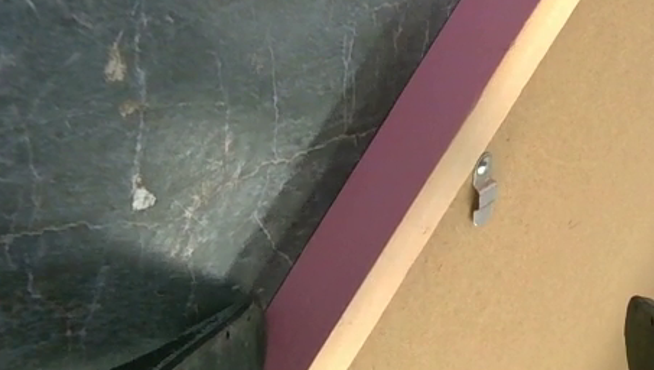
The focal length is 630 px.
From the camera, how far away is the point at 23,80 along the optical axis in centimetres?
10.1

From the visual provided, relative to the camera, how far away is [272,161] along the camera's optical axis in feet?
0.454

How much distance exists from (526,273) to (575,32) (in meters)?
0.096

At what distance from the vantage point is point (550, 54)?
0.563 feet

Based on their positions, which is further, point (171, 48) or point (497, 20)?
point (497, 20)

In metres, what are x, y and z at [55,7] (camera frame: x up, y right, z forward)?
(0.025, -0.038, 0.099)

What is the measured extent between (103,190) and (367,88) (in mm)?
61

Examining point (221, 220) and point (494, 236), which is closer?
point (221, 220)

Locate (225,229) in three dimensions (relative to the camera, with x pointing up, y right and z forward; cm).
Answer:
(-1.0, -2.1, 13.8)

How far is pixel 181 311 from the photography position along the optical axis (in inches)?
5.55

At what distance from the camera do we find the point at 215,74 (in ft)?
0.395

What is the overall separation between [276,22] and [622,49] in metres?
0.136

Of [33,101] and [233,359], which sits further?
[233,359]

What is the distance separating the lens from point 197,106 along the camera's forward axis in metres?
0.121

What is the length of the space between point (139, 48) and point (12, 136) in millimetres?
23

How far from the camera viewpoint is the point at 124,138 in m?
0.115

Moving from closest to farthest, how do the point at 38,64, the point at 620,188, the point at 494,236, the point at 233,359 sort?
the point at 38,64
the point at 233,359
the point at 494,236
the point at 620,188

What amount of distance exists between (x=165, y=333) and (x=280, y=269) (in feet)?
0.098

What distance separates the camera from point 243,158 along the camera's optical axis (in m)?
0.133

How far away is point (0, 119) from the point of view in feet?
0.333

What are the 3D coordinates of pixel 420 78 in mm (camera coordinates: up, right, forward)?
(26, 23, 153)

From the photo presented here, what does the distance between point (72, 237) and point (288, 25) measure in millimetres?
54

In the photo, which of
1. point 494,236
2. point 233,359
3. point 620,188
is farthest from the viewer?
point 620,188
